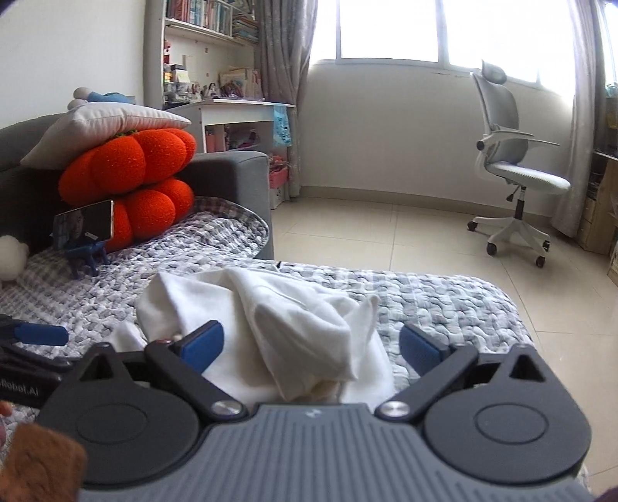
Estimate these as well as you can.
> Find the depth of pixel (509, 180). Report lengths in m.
1.164
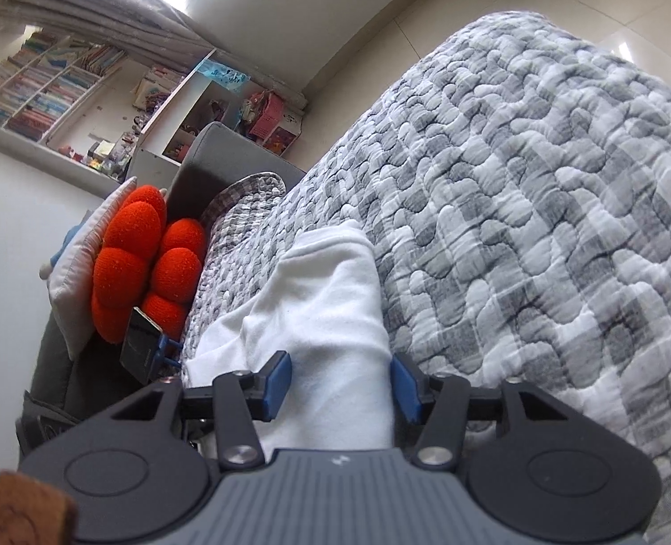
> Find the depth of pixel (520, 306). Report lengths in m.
0.119
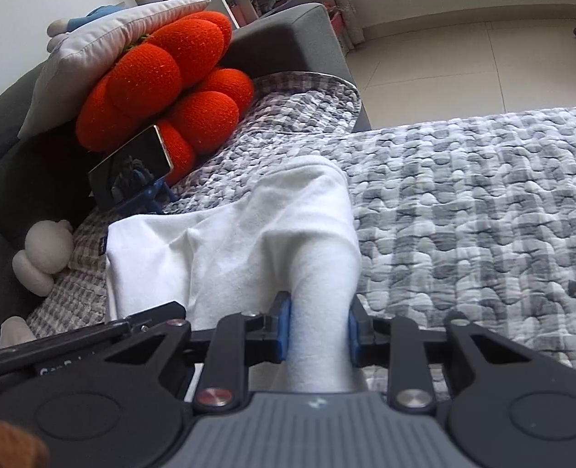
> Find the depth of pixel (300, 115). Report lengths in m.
0.570
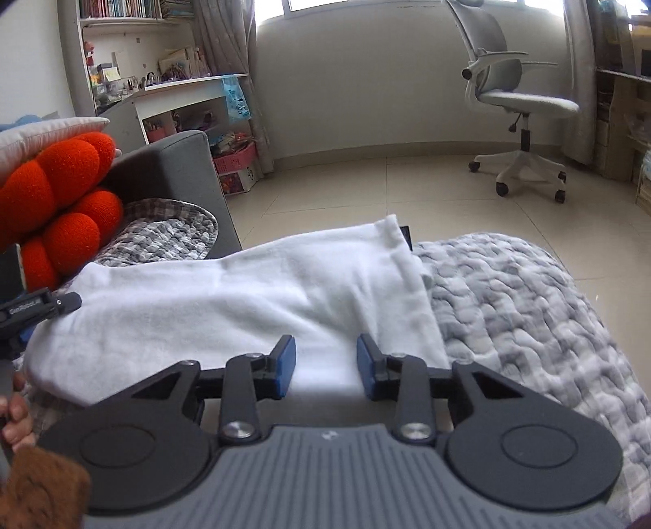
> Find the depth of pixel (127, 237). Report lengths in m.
0.450
